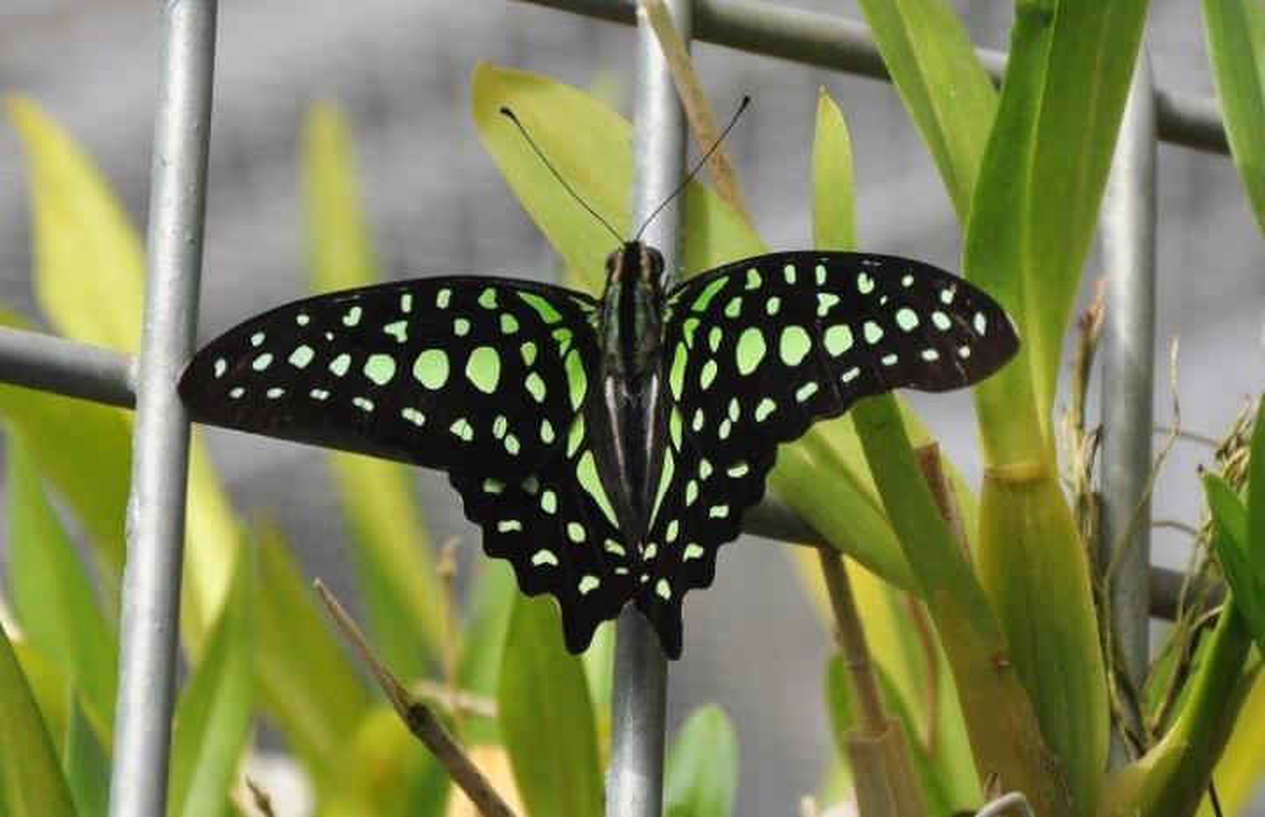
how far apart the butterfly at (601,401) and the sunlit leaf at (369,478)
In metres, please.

Around 0.131 metres, point to point.

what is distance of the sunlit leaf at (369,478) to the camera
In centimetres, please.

Looks like 41.4 centimetres.

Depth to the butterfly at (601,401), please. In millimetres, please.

The camera is 288 millimetres from the butterfly at (601,401).

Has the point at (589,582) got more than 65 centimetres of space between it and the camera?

No

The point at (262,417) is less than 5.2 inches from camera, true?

No

